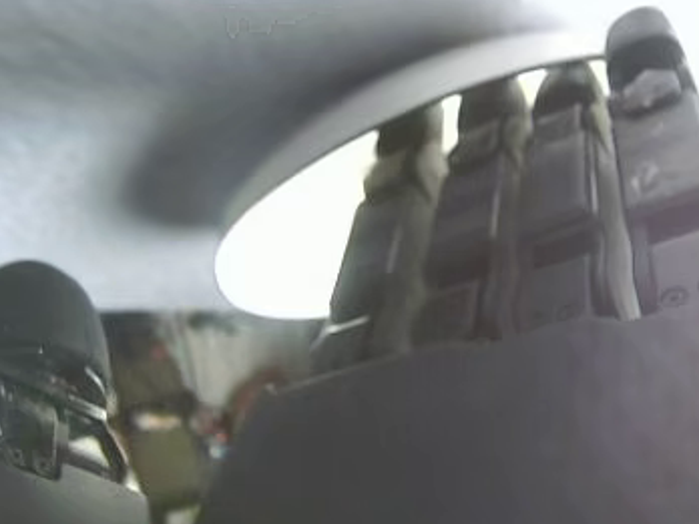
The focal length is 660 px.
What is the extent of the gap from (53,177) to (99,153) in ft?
0.06

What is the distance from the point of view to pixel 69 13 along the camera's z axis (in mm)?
131

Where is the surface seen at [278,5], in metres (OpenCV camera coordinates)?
(-0.016, -0.059, 0.150)

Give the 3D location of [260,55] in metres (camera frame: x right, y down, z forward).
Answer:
(-0.023, -0.053, 0.169)

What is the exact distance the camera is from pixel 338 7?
0.517ft

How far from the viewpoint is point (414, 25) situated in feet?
0.58

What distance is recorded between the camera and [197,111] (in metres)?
0.19

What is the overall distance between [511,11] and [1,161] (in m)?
0.15

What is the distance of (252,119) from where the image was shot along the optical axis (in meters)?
0.21

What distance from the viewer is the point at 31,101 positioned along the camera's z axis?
15.9 cm

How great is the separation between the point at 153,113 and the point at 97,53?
0.04 metres

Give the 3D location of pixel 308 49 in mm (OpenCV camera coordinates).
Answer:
(-11, -56, 174)

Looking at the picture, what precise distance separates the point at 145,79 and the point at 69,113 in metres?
0.02

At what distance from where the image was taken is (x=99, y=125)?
0.18 m

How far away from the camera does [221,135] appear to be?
0.693 feet

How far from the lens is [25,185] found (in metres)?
0.21
